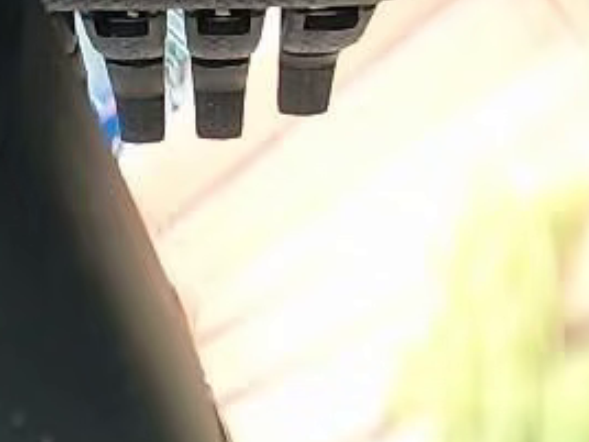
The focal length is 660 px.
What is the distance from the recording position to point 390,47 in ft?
1.439

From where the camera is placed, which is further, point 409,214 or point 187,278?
point 187,278

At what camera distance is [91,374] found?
67 millimetres

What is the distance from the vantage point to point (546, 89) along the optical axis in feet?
1.416

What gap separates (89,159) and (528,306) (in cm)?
30.0

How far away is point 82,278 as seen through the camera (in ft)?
0.207

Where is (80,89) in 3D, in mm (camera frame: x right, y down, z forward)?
(-21, -13, 62)

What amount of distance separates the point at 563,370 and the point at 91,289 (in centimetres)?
27.9

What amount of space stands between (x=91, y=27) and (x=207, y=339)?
0.417 meters

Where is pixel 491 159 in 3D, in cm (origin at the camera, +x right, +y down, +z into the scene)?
(11.2, -3.8, 42.8)

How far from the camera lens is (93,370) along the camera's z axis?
6.7 centimetres

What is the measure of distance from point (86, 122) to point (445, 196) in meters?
0.385

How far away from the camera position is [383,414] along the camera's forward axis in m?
0.366

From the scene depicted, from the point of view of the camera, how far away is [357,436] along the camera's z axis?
0.369 m

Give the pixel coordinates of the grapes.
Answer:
(559, 440)

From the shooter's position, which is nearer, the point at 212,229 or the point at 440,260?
the point at 440,260

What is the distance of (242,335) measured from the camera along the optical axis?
0.484 meters

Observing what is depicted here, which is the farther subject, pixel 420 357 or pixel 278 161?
pixel 278 161
